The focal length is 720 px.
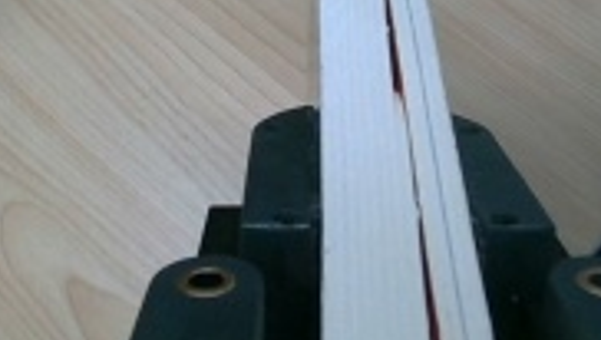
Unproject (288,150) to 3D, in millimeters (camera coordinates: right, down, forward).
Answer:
(-2, -3, 95)

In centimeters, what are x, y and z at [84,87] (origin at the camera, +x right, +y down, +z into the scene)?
(-8.9, -3.4, 29.5)

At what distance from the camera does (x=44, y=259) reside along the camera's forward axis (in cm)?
24.8

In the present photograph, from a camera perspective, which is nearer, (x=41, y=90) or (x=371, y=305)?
(x=371, y=305)

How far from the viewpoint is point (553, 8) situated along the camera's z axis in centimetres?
31.0

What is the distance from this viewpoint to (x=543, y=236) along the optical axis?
8.1cm

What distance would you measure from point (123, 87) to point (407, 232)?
23.5 centimetres

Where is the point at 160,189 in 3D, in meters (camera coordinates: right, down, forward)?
(-0.051, 0.007, 0.263)

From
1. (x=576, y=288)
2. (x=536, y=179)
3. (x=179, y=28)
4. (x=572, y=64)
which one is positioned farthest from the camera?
(x=179, y=28)

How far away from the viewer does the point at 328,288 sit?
74 mm

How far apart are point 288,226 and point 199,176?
0.190 metres

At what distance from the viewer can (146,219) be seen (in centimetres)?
25.6

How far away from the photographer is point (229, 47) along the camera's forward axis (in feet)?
1.000

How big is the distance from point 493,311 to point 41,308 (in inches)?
7.49

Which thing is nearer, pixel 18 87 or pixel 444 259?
pixel 444 259

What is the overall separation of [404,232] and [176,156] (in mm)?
202

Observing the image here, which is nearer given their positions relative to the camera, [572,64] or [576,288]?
[576,288]

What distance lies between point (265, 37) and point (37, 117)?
0.325ft

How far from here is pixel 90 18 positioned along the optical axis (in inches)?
12.63

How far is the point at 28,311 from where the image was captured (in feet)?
0.777

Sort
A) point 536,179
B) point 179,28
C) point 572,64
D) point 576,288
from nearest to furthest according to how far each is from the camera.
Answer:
point 576,288 < point 536,179 < point 572,64 < point 179,28

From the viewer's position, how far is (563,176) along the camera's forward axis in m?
0.258
